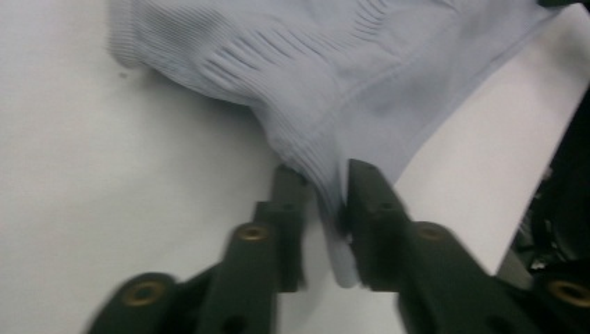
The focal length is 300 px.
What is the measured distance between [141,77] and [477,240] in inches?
8.37

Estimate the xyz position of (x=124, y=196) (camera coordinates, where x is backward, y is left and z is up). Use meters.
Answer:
(-0.119, 0.068, -0.012)

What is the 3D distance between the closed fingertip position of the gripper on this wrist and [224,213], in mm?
47

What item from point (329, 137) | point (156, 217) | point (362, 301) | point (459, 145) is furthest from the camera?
point (459, 145)

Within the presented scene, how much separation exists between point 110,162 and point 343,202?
9.3 cm

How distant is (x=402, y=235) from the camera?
0.072m

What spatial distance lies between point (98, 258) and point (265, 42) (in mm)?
98

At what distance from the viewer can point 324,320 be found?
0.139m

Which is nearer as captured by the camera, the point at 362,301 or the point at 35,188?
the point at 35,188

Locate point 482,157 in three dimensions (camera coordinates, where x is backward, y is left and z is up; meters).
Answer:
(-0.215, -0.134, 0.007)

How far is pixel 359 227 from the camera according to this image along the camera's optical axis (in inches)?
3.20

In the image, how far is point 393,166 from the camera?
16.7 centimetres

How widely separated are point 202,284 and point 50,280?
0.251ft

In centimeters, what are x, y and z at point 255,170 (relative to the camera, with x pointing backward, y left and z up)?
(-14.5, 1.9, -0.2)

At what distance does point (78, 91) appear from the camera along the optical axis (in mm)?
123

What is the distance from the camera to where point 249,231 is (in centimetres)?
7.2

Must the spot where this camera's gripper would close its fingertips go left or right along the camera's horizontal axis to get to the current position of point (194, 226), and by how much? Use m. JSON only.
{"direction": "left", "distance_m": 0.052}

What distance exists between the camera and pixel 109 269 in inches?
4.36

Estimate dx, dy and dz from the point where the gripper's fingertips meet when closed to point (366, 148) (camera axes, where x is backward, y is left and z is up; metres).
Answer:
(-0.027, -0.023, 0.016)

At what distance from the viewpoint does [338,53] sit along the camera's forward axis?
12.3 centimetres

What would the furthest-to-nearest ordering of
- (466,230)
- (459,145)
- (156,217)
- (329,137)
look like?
(459,145) > (466,230) > (156,217) > (329,137)

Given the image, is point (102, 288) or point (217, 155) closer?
point (102, 288)

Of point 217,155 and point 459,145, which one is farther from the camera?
point 459,145

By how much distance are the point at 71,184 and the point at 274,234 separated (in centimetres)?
9.2

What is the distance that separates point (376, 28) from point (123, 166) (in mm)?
132

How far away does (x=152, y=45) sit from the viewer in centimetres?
9.5

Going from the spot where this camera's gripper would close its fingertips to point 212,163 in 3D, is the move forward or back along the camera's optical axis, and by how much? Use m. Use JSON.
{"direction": "forward", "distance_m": 0.024}
